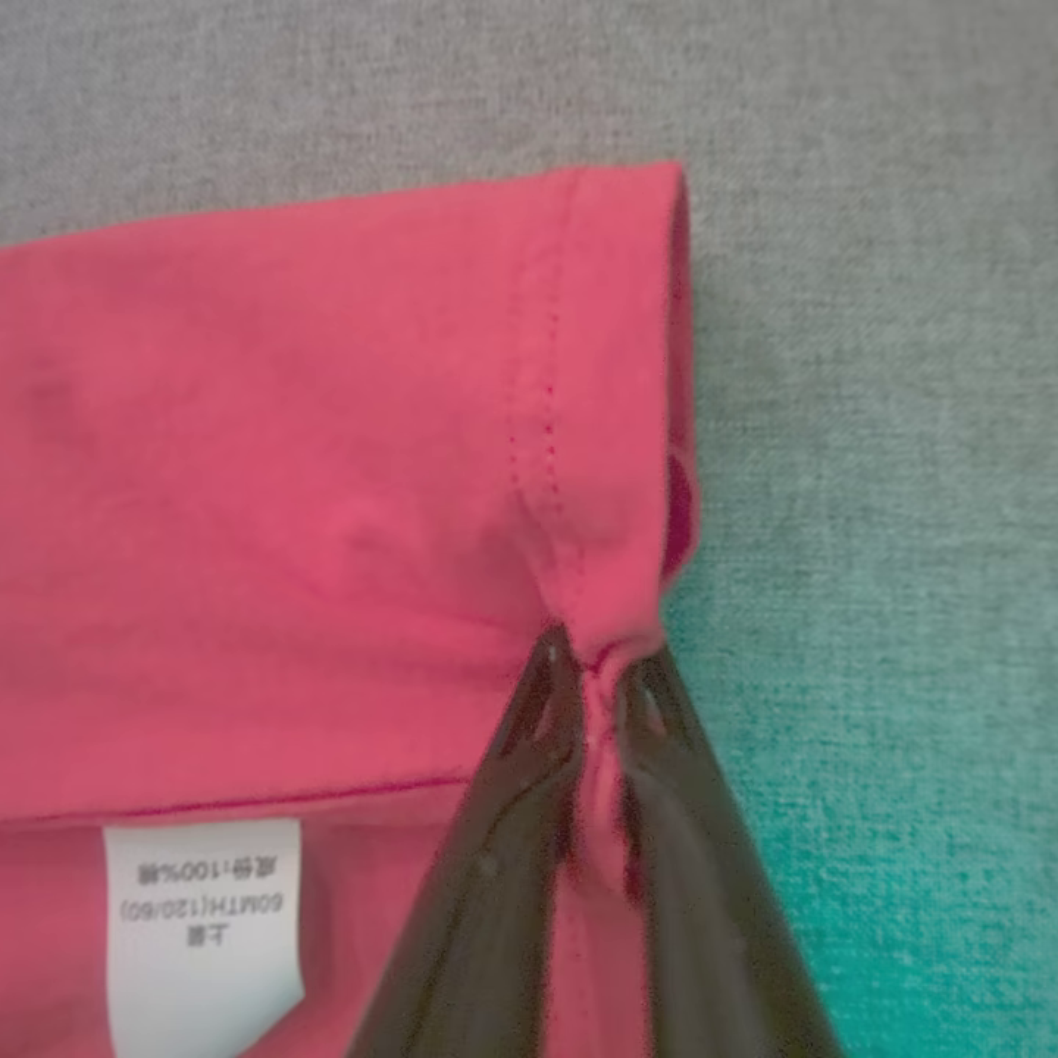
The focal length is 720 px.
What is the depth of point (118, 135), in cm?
12.2
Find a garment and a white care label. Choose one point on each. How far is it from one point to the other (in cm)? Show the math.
Garment: at (140, 501), depth ~ 10.2 cm
White care label: at (206, 879), depth ~ 9.5 cm
Gap across the image ~ 5.2 cm
Depth gap = 10.2 - 9.5 = 0.7 cm
Total distance = sqrt(gap across the image**2 + depth gap**2) = sqrt(5.2**2 + 0.7**2) = 5.2 cm
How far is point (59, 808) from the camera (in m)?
0.098
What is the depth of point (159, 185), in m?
0.119
